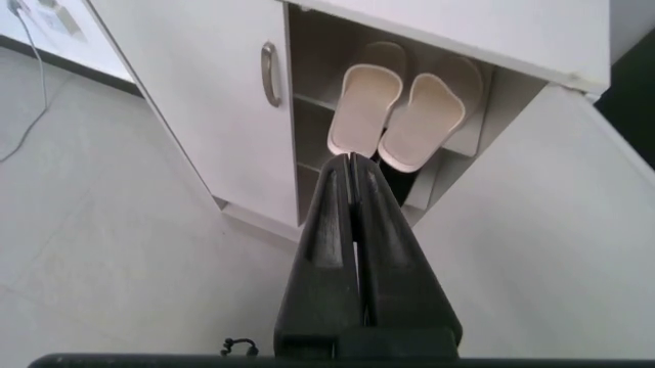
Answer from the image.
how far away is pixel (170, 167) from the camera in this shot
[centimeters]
Its depth is about 105 cm.
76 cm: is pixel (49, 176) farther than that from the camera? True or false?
true
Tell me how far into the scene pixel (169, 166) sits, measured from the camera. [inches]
41 in, roughly.
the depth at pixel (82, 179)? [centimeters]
105 cm from the camera.
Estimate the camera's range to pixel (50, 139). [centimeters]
110 cm, roughly.
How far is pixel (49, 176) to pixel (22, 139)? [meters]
Estimated: 0.19 m.
